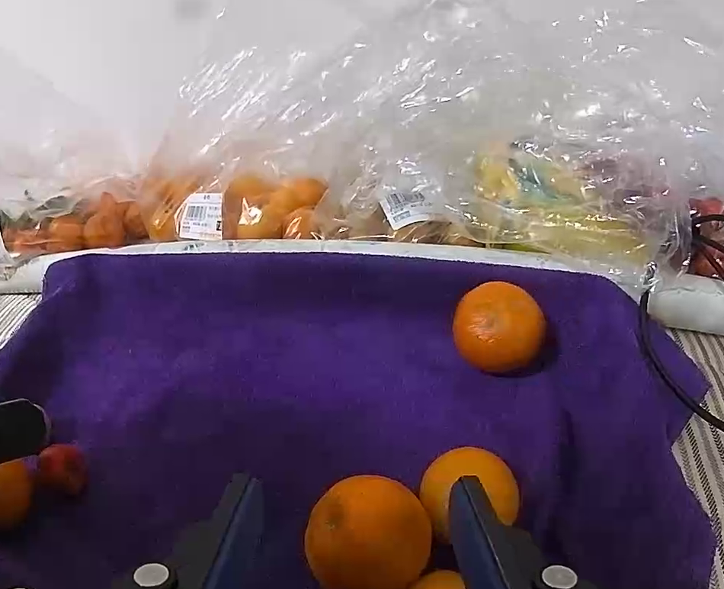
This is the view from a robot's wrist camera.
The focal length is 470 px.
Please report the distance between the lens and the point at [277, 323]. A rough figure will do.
Approx. 26 centimeters
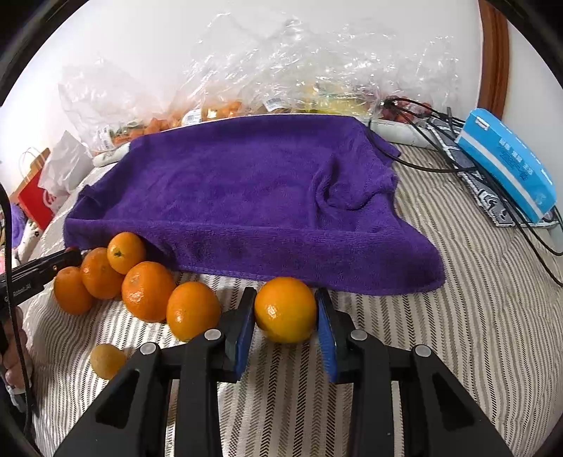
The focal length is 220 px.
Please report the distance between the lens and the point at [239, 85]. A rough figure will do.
Approx. 31 centimeters
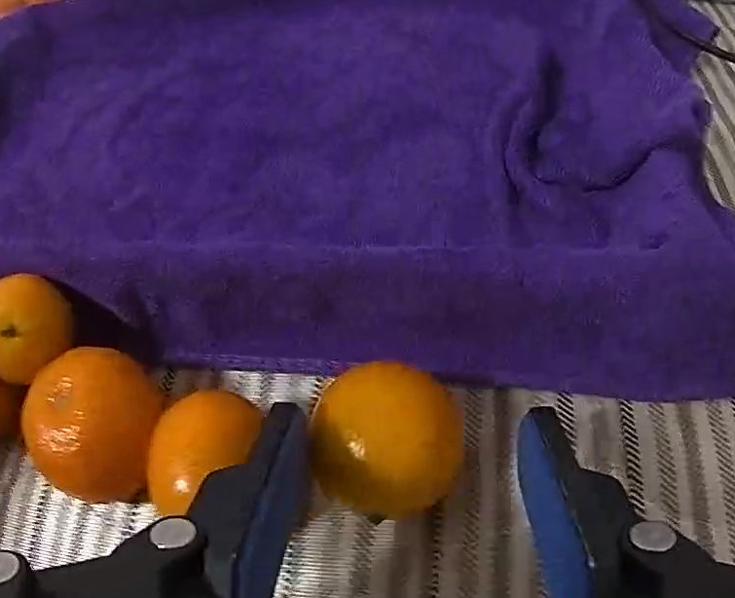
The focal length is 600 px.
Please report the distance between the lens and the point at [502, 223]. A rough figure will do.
Approx. 17 centimeters
